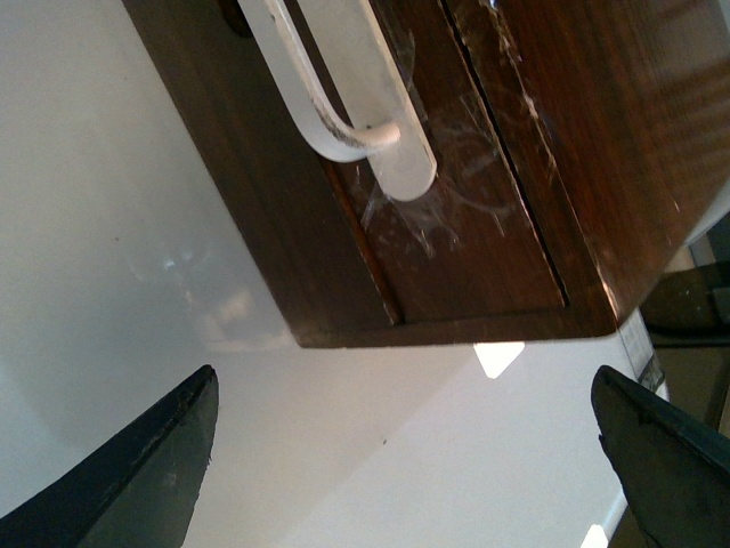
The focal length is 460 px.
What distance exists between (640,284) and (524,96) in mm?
75

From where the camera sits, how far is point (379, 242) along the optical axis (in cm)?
19.8

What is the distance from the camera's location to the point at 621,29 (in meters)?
0.176

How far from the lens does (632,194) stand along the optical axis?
0.518 feet

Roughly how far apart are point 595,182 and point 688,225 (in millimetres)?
77

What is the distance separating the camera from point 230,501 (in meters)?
0.273

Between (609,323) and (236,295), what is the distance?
219 millimetres

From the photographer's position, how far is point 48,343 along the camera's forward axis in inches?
9.05

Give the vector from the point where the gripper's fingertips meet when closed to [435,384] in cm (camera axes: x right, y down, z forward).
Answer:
(5.2, 6.8, 29.1)

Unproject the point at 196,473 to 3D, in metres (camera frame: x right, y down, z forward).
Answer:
(-0.033, 0.039, 0.090)

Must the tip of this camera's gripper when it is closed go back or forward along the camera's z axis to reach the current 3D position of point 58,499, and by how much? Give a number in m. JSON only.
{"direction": "back", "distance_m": 0.037}

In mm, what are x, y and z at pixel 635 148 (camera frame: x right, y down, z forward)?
(100, -48, 166)

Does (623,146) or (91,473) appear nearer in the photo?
(91,473)

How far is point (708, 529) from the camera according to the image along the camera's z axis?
72mm

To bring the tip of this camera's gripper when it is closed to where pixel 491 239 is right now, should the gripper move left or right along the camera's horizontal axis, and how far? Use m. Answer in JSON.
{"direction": "right", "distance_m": 0.035}

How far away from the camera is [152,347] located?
258 millimetres

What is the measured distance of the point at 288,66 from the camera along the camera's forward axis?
14.1 cm

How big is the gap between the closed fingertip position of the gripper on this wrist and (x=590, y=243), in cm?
7.7

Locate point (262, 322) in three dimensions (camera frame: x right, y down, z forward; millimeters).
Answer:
(-68, 29, 300)

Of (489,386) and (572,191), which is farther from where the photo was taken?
(489,386)

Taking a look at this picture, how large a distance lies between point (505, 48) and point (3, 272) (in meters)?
0.247

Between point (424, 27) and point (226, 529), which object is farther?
point (226, 529)

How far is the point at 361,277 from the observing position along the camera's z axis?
0.696 ft

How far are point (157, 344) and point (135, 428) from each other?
0.199 metres

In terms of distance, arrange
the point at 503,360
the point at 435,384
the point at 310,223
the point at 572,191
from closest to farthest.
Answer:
the point at 572,191 < the point at 310,223 < the point at 435,384 < the point at 503,360

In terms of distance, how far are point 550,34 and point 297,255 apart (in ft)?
0.516

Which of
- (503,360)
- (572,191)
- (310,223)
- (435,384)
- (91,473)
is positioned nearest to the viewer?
(91,473)
